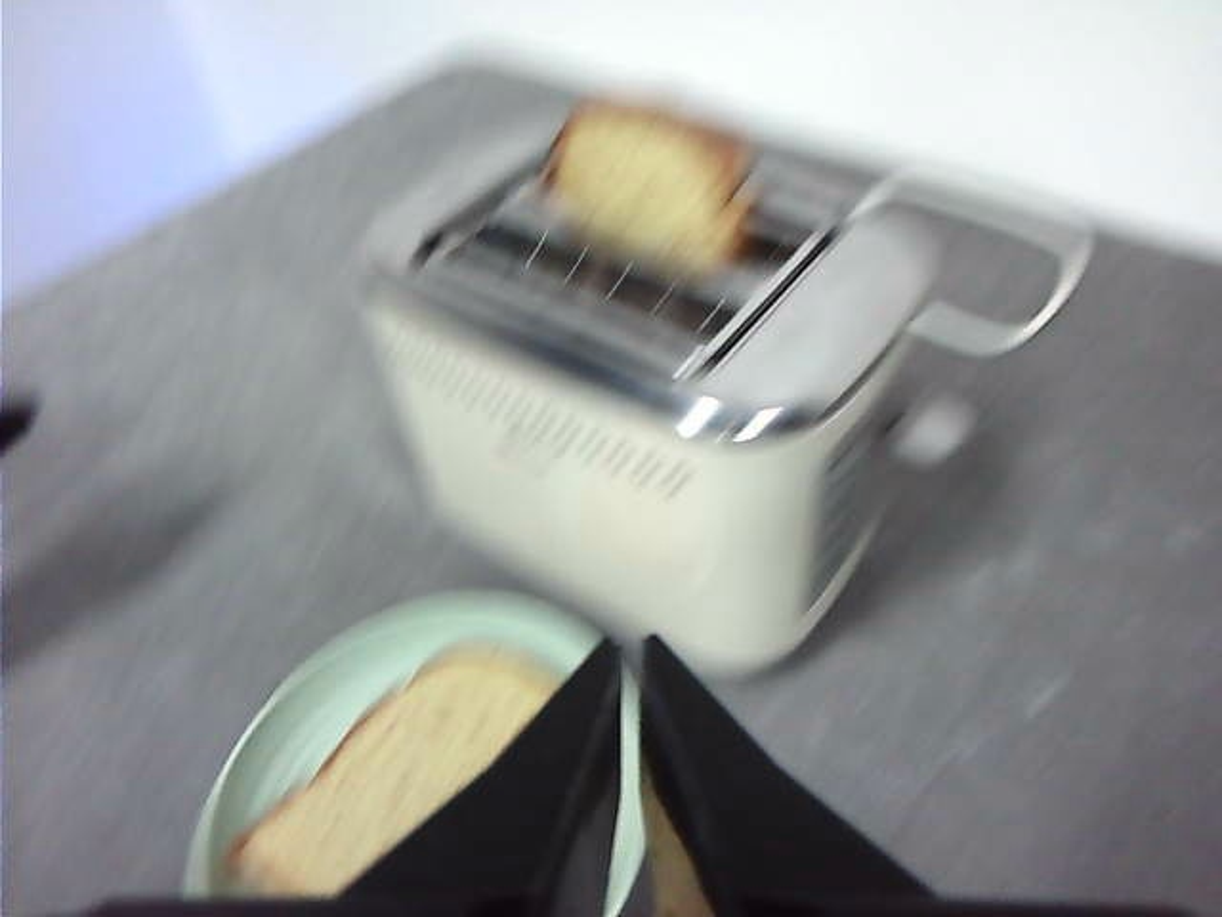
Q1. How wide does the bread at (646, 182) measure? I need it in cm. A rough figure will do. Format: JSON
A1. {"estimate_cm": 6}

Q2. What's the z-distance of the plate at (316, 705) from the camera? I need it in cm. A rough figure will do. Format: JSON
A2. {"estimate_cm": 42}

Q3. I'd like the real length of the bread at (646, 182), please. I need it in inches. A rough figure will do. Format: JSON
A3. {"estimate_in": 4}

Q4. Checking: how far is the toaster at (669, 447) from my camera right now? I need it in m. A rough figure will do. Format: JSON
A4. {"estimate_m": 0.32}

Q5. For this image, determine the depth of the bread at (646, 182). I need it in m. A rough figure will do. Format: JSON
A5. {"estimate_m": 0.38}

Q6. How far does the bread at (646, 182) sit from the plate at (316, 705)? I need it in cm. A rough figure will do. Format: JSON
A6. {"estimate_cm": 30}

